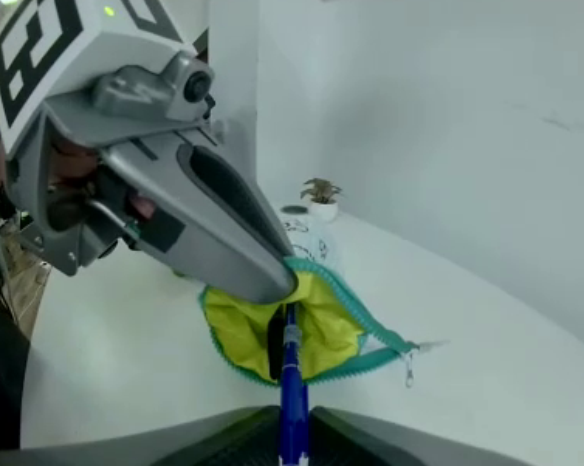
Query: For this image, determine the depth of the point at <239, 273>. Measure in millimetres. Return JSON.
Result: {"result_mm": 102}
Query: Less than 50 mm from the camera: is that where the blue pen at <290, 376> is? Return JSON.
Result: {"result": false}
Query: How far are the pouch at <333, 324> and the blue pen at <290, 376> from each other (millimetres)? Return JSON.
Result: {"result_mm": 38}
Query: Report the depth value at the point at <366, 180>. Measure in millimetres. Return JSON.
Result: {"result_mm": 600}
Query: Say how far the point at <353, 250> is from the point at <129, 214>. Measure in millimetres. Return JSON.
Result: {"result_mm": 342}
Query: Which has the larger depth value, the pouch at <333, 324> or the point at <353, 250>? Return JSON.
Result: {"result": "point at <353, 250>"}
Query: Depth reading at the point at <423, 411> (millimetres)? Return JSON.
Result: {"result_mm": 135}
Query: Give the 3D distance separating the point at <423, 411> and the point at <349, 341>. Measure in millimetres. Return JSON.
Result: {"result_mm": 106}
